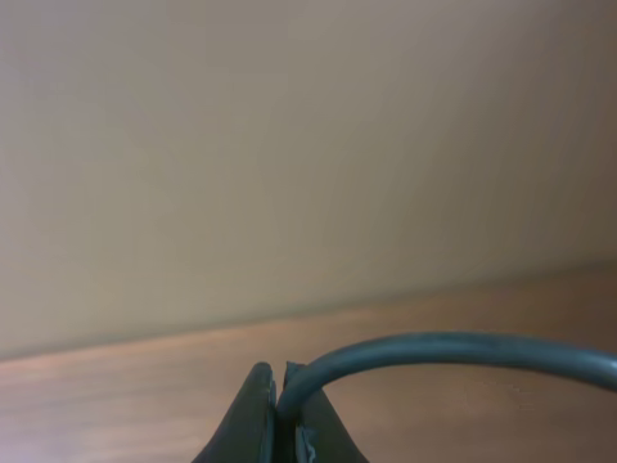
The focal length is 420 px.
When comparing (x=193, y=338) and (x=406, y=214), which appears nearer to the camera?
(x=406, y=214)

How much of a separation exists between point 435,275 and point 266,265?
25.4 centimetres

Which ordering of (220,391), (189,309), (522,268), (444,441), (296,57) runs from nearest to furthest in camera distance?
(296,57), (444,441), (220,391), (189,309), (522,268)

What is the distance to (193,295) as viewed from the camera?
1.959 ft

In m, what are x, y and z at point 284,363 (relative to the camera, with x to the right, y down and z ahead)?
(-0.033, 0.178, 0.564)

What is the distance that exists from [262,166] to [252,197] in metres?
0.044

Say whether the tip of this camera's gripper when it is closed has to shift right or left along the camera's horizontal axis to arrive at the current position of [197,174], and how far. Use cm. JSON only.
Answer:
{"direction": "left", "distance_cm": 12.6}

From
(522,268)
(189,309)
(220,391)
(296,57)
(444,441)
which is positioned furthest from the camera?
(522,268)

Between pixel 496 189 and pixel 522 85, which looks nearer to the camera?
pixel 522 85

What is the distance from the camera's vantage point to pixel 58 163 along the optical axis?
1.494 feet

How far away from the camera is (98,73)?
1.333 ft

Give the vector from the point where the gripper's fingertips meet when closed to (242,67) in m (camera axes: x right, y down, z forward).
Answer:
(-0.062, -0.203, 0.329)

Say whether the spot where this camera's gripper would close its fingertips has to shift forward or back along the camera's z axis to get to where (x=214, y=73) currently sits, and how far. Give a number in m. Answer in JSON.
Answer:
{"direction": "forward", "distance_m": 0.328}

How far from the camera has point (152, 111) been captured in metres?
0.436

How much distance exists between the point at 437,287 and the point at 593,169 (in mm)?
255

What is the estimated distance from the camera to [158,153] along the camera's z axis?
0.465 metres

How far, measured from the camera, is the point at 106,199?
1.606 feet

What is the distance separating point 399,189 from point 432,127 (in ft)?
0.281

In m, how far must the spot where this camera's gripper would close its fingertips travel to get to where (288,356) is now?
0.498

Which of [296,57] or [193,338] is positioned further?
[193,338]

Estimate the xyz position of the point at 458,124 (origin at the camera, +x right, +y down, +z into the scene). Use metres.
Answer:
(0.174, -0.125, 0.495)

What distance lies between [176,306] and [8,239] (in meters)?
0.235

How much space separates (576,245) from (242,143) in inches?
20.20

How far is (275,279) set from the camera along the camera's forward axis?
0.599m

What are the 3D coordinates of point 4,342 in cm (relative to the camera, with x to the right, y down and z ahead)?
(-46.4, 17.0, 60.4)

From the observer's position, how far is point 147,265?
21.85 inches

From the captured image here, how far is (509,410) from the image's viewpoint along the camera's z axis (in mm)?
486
